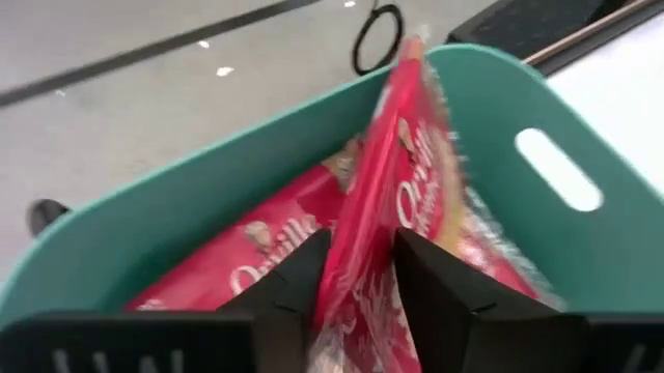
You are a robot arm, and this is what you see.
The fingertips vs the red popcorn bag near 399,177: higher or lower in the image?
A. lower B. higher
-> A
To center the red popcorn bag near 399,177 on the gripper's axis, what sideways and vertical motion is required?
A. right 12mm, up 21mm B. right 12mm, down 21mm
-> A
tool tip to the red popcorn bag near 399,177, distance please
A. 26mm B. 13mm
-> A
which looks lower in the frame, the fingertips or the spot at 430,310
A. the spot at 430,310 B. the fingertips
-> A
